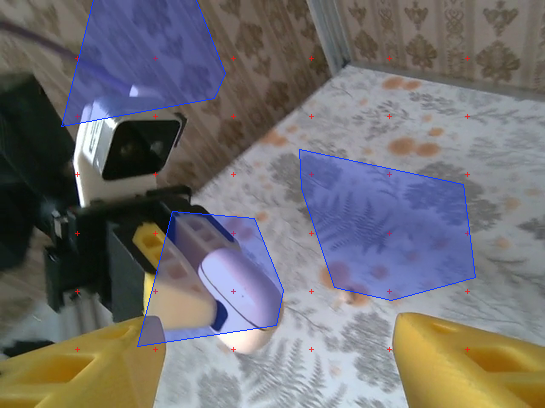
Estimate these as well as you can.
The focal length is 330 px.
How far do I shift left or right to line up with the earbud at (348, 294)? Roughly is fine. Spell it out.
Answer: right ninety-two millimetres
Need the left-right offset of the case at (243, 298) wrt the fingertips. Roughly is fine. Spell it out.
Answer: left sixteen millimetres
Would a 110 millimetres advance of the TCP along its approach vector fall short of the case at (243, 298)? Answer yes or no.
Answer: no
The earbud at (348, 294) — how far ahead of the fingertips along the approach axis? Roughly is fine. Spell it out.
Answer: two hundred fifty-three millimetres
